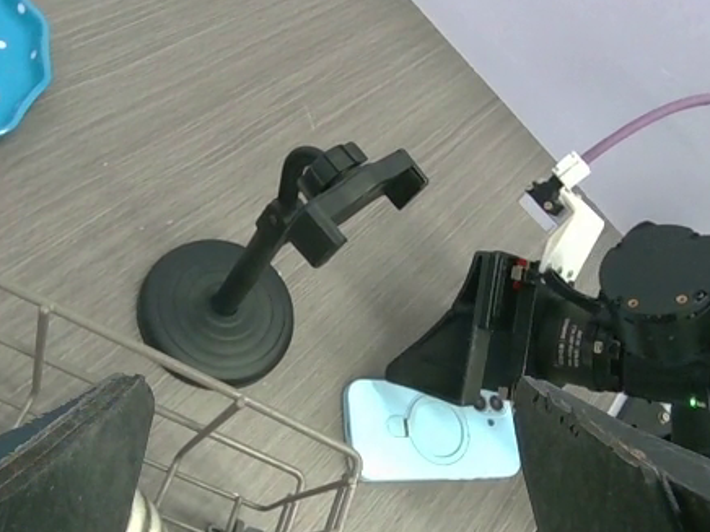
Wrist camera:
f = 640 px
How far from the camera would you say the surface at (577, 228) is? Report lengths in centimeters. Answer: 42.7 centimeters
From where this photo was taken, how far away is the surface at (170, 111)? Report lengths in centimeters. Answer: 52.3 centimeters
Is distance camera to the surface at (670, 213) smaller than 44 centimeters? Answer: No
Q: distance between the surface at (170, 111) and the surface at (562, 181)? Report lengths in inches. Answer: 12.2 inches
